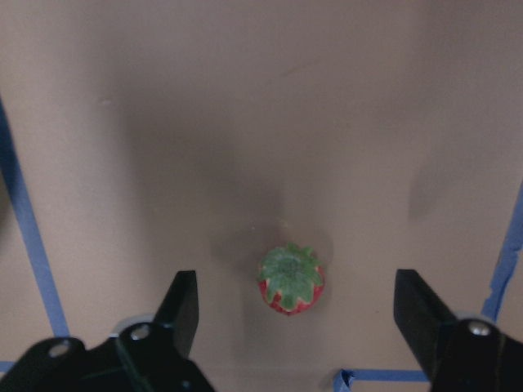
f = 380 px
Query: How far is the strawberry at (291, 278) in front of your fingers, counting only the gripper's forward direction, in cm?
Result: Close to 1.1 cm.
